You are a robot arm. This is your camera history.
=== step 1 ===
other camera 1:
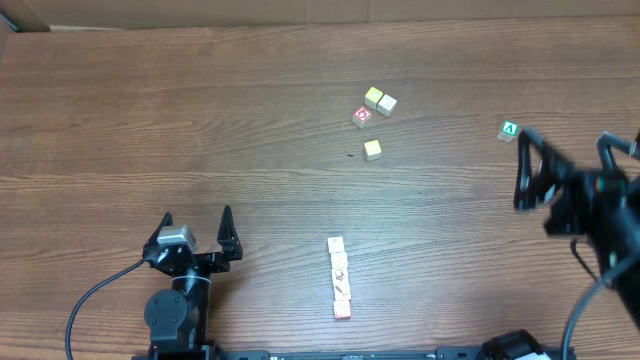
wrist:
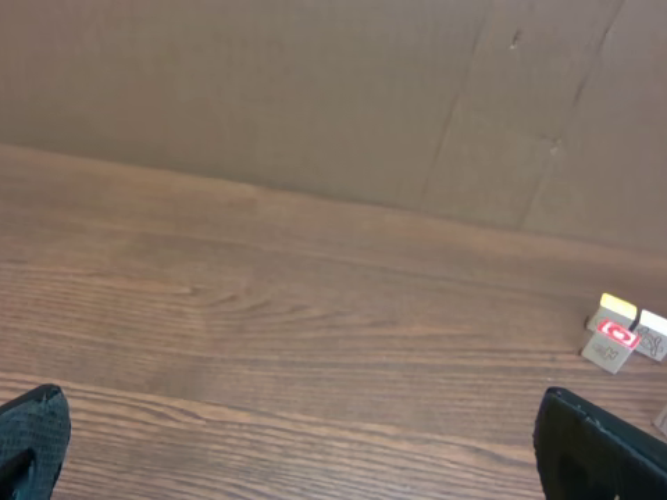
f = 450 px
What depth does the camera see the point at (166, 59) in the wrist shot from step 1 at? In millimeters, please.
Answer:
551
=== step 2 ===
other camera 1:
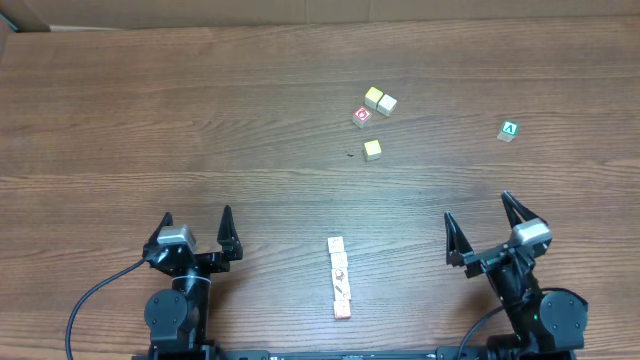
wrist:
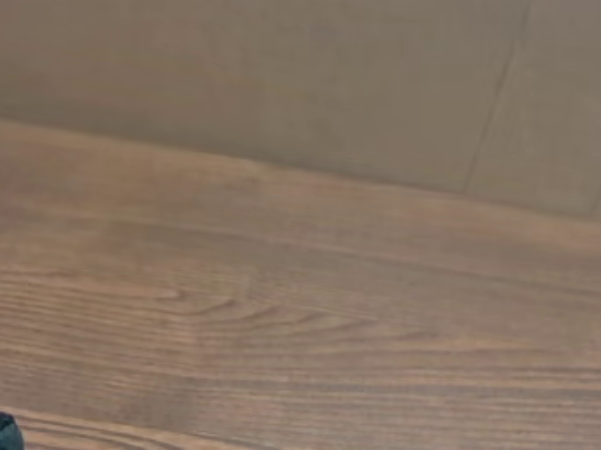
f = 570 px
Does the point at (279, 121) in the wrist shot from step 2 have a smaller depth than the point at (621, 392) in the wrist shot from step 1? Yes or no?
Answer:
no
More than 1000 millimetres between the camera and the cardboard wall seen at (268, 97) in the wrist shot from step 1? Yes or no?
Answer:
no
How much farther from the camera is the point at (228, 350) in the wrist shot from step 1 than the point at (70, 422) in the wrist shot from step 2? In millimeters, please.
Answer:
45
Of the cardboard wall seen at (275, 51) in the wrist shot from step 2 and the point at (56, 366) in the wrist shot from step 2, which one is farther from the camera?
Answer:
cardboard wall seen at (275, 51) in the wrist shot from step 2
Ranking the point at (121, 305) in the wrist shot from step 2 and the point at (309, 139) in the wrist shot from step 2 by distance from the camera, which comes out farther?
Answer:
point at (309, 139) in the wrist shot from step 2
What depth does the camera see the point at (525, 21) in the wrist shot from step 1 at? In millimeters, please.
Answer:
533
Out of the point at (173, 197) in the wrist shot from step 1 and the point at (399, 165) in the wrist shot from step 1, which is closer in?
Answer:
point at (173, 197) in the wrist shot from step 1
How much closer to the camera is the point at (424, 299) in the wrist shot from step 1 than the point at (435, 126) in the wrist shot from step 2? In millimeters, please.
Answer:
154
